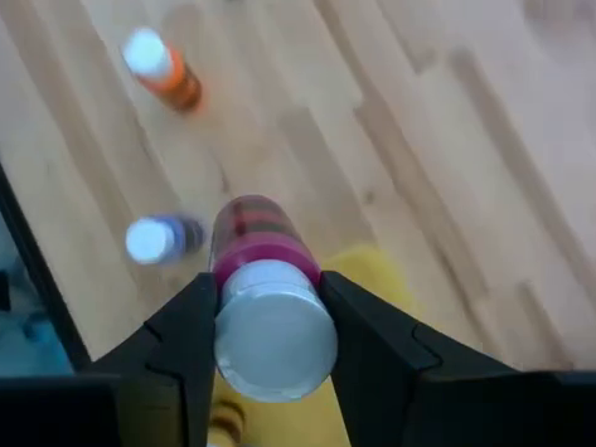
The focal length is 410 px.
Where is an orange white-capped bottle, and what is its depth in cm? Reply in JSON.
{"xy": [155, 62], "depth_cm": 26.0}
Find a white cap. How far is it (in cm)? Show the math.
Location: (149, 234)
Opposite edges: (126, 241), (174, 241)
Span in pixels = 174 − 126 = 48 px
True span ≈ 3.0 cm
Depth = focal length × true span / span in pixels = 410 × 3.0 / 48 = 25.6 cm
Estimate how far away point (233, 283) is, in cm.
10.0
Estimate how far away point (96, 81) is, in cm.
37.0
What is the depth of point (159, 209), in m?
0.36
